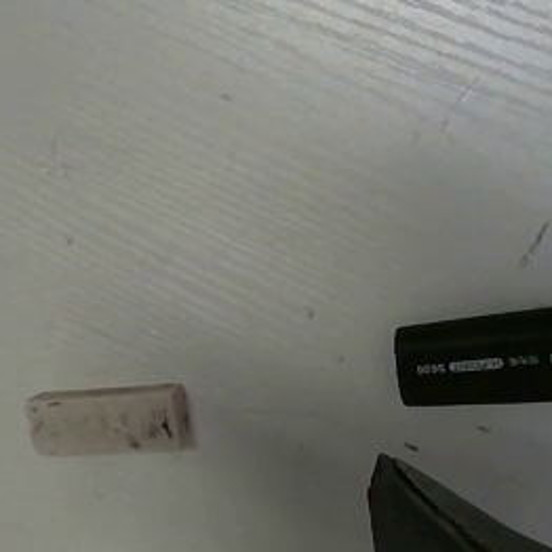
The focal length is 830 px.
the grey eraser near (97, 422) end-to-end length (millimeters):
55
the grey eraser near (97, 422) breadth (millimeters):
20
